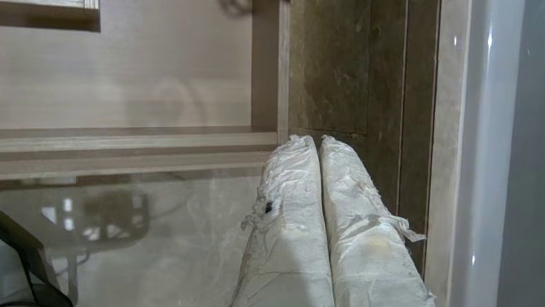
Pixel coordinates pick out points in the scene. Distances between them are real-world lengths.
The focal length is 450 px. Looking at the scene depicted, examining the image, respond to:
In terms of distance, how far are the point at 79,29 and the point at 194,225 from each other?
0.50 meters

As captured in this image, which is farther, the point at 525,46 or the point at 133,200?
the point at 133,200

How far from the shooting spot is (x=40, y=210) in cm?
89.1

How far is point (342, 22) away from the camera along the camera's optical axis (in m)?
0.73

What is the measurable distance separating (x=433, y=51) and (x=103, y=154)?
1.364 feet

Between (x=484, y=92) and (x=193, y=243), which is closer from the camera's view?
(x=484, y=92)

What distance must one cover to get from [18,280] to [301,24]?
2.146ft

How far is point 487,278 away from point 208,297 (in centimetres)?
65.7

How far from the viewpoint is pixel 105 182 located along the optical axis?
92.5cm

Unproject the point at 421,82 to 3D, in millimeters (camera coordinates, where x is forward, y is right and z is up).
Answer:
(567, 187, 88)

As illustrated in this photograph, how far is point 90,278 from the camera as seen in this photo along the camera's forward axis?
947 mm

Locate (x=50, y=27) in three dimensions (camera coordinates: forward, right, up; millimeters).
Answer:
(649, -313, 177)

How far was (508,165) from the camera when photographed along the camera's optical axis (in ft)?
1.89

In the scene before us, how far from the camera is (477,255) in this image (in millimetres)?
593

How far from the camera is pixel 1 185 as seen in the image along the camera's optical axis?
2.810 ft

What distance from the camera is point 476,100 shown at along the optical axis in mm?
548

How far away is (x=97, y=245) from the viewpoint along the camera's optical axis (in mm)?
942

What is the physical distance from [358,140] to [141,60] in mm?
356

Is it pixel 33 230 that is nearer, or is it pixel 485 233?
pixel 485 233

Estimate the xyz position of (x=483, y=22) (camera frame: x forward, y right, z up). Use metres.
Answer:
(0.532, 0.248, 0.153)

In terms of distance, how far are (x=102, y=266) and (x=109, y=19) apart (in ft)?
1.75
